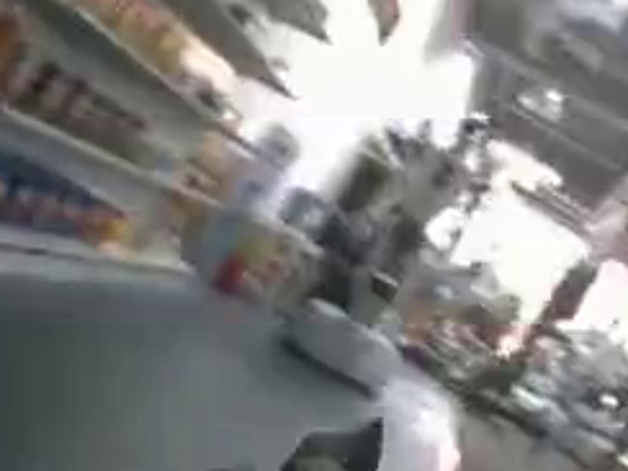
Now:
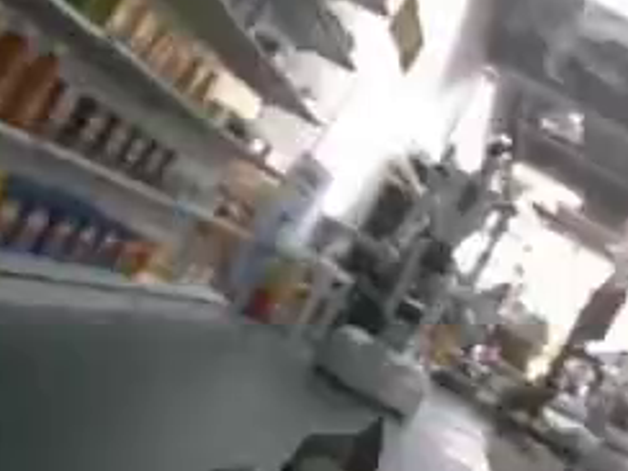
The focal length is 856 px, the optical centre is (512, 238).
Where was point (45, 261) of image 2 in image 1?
[4, 228]
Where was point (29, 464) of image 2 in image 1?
out of view
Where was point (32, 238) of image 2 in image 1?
out of view
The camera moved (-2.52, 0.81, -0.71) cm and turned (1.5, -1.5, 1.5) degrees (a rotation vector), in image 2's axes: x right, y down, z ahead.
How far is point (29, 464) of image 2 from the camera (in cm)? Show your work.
In image 1: out of view, so can't triangulate
Estimated depth ≈ 138.6 cm
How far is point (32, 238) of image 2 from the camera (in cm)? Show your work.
In image 1: out of view, so can't triangulate
Estimated depth ≈ 234.6 cm
